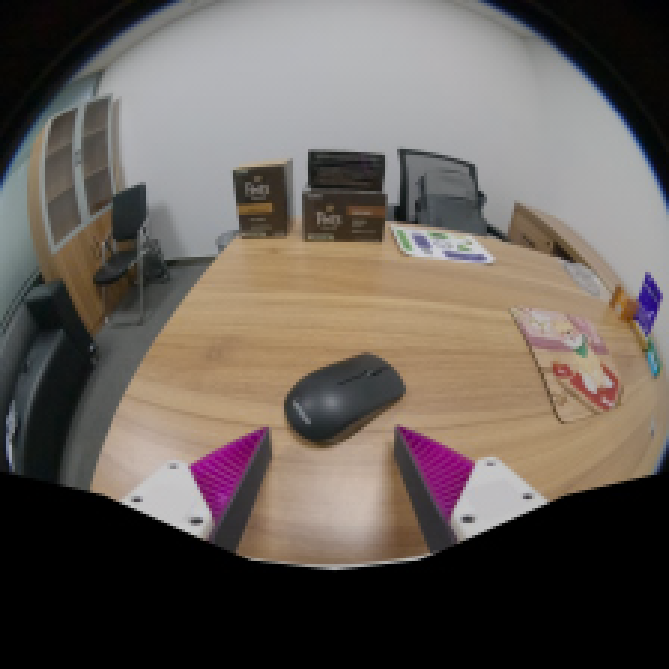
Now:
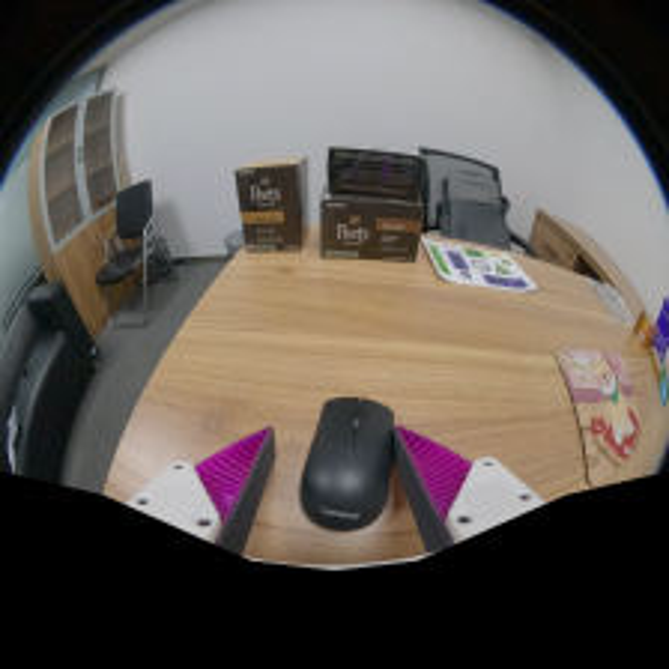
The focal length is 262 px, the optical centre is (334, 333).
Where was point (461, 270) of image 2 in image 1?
[423, 247]
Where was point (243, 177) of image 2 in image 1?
[239, 176]
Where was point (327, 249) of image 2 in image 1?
[308, 233]
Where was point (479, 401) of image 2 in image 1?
[431, 337]
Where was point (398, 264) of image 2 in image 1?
[368, 243]
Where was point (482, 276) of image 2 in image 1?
[442, 252]
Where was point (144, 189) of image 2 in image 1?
[139, 192]
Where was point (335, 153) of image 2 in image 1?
[314, 155]
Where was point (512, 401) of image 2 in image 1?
[462, 339]
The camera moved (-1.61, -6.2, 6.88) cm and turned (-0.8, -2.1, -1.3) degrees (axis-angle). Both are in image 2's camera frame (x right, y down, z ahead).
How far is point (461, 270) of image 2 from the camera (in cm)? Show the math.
Match in image 1: (423, 247)
Lens distortion: too large to triangulate
Depth ≈ 37.8 cm
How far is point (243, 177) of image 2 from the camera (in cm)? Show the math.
Match in image 1: (239, 176)
Lens distortion: too large to triangulate
Depth ≈ 31.2 cm
